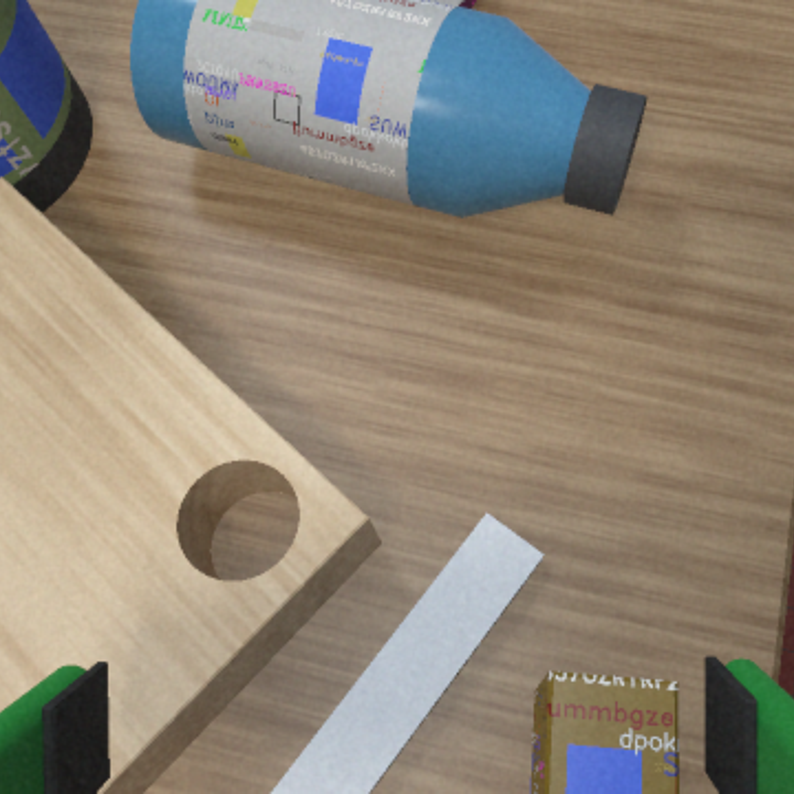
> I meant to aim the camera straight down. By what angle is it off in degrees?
23
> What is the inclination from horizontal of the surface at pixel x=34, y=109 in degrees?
90
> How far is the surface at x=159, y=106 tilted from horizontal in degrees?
77
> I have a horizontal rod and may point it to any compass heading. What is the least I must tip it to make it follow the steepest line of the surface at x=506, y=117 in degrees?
41
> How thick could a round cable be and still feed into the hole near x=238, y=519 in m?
0.027
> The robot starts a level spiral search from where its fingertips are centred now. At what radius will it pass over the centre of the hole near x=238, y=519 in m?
0.057
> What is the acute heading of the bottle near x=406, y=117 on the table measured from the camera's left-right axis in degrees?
20
